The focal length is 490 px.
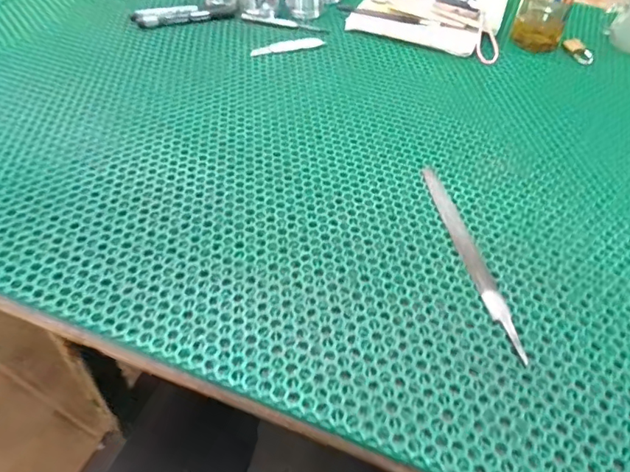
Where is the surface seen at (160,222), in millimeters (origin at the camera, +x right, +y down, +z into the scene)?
(-149, -15, 500)

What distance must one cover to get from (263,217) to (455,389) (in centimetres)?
24.5

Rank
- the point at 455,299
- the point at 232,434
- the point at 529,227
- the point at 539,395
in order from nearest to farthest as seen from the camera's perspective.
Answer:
1. the point at 539,395
2. the point at 455,299
3. the point at 529,227
4. the point at 232,434

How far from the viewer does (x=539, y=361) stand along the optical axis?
1.309 feet

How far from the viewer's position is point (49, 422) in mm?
975

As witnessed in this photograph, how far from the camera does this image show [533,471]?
0.345 m

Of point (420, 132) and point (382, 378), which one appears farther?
point (420, 132)

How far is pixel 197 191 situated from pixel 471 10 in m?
0.537

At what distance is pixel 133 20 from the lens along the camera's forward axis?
0.753 m

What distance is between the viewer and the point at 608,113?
638mm

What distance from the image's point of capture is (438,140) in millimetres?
592

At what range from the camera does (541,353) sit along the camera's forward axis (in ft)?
1.326

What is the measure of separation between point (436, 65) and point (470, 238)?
1.117ft

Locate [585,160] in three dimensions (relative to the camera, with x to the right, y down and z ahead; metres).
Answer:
(0.331, -0.092, 0.570)

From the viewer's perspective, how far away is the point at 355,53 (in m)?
0.722

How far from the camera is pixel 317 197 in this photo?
52.5 centimetres

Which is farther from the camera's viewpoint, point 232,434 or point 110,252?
point 232,434

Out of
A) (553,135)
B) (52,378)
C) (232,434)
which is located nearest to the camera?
(553,135)

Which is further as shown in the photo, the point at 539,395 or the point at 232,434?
the point at 232,434

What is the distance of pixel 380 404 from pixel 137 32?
0.657m

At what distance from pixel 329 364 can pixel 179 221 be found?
0.211m

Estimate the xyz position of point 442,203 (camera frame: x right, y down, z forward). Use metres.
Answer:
(0.137, -0.035, 0.518)

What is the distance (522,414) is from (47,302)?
1.295 feet
